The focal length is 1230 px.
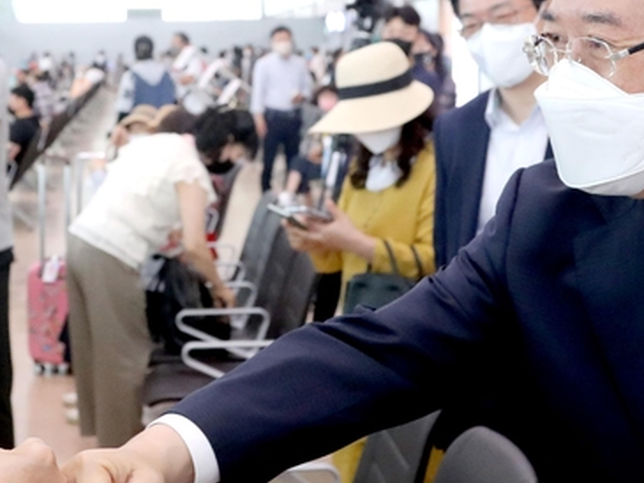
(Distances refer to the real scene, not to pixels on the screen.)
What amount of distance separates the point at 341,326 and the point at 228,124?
12.6ft

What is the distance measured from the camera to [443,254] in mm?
2963

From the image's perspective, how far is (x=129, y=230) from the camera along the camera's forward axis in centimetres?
461

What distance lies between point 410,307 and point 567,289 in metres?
0.25

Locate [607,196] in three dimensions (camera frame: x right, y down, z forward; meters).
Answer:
(0.35, -0.06, 1.55)

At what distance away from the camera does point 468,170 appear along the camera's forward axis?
9.40 ft

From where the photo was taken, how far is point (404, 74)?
3.59 meters

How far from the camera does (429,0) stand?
1757 cm

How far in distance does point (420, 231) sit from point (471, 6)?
0.73 meters

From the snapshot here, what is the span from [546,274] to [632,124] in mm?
225

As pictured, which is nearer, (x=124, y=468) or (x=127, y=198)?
(x=124, y=468)

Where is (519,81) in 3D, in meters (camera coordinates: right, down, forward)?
(0.45, -0.37, 2.86)

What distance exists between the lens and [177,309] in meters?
5.28

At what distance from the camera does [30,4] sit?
57.3m

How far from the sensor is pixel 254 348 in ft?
15.3

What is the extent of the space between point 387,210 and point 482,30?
76 cm

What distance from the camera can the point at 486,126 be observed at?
2.88 m

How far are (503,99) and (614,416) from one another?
5.16 ft

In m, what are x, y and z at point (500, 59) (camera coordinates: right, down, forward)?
(0.40, -0.42, 2.85)
